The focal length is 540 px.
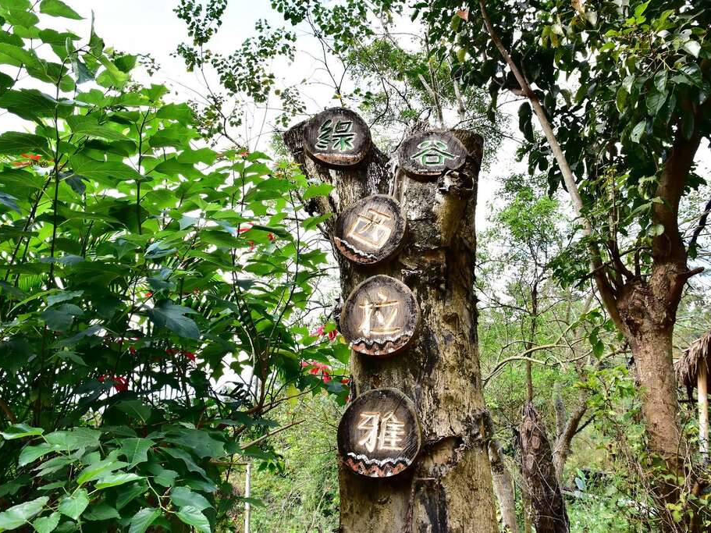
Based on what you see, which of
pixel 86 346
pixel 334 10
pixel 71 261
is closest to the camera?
pixel 71 261

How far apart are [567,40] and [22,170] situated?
9.82 ft

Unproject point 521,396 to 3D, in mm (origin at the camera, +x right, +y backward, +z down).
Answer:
(2258, -7218, 1769)

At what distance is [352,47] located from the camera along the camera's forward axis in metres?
5.54

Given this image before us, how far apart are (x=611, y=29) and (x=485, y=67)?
42.9 inches

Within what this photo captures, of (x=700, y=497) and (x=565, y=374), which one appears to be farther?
(x=565, y=374)

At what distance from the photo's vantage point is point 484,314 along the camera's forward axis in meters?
7.06

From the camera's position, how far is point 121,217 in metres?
1.14

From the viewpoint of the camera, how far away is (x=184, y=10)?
4412mm

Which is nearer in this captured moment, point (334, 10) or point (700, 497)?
point (700, 497)

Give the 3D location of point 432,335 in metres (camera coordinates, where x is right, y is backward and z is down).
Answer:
(0.25, -1.74, 0.22)

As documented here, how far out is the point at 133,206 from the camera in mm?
1141

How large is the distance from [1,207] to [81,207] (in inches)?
6.5

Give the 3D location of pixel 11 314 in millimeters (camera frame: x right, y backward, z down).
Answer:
(-785, -1238, 111)

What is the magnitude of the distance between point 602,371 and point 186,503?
111 inches

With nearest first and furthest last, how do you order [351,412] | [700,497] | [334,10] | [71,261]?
[71,261]
[351,412]
[700,497]
[334,10]

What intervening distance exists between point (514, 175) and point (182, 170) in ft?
21.3

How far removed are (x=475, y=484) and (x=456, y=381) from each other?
302 millimetres

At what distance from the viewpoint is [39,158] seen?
1.37 meters

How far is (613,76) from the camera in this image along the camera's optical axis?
317 cm

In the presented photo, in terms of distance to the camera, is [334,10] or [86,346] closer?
[86,346]

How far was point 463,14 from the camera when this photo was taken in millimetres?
3572

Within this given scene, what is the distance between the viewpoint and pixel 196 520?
0.77 m
